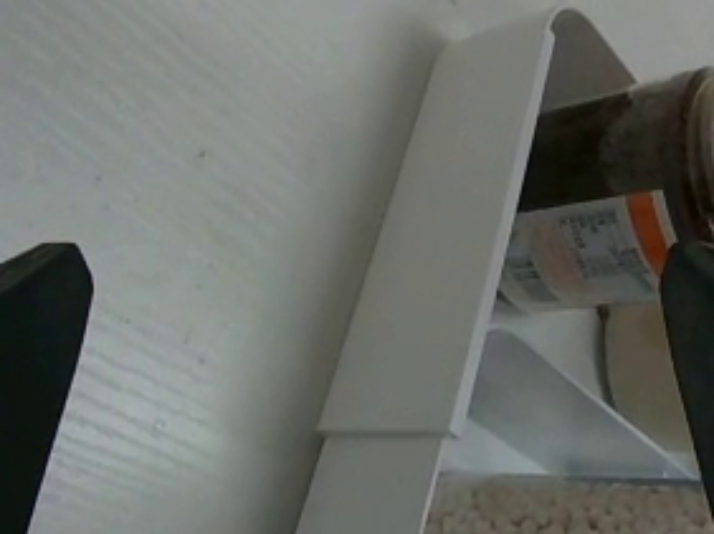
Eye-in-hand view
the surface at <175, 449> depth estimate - 8.5 inches
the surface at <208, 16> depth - 9.2 inches
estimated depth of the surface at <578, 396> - 10.4 inches
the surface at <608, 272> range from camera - 10.4 inches
